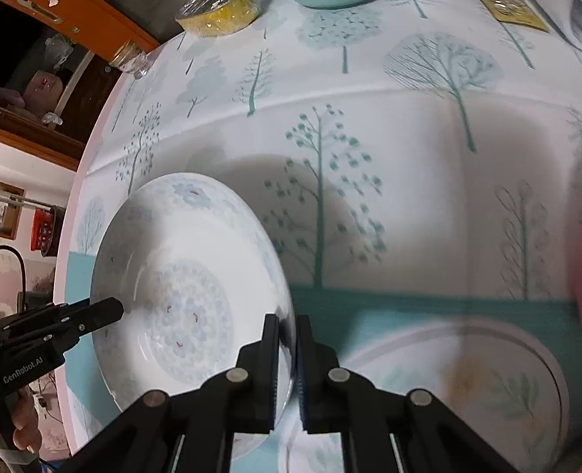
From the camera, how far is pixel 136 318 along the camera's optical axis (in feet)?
0.55

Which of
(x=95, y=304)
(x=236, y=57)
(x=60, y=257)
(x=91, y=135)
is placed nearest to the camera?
(x=95, y=304)

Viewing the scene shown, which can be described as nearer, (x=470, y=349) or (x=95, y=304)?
(x=470, y=349)

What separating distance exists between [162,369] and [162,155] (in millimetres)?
205

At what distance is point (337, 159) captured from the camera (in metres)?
0.17

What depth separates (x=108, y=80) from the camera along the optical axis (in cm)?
94.6

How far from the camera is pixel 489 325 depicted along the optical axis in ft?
0.36

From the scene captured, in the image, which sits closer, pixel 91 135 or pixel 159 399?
pixel 159 399

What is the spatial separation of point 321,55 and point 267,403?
0.809 feet

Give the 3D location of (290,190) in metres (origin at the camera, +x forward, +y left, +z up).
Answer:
(0.177, 0.000, 0.031)

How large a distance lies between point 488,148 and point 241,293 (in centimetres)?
17.5

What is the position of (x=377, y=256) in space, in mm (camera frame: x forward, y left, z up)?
(145, -49, -11)

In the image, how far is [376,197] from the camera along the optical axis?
0.501 ft

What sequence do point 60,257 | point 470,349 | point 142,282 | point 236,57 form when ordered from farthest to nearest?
point 60,257
point 236,57
point 142,282
point 470,349

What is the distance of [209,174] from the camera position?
21.1 centimetres

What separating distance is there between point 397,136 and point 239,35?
0.797 feet

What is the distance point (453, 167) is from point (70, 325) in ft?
0.85

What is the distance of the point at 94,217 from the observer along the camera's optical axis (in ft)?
0.96

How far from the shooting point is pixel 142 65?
330 mm

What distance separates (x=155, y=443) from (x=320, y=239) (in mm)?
136

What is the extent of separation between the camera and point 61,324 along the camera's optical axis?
116mm

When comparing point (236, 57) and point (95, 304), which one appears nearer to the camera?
point (95, 304)

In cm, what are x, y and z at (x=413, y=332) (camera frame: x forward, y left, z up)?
(12.8, -6.7, -5.1)
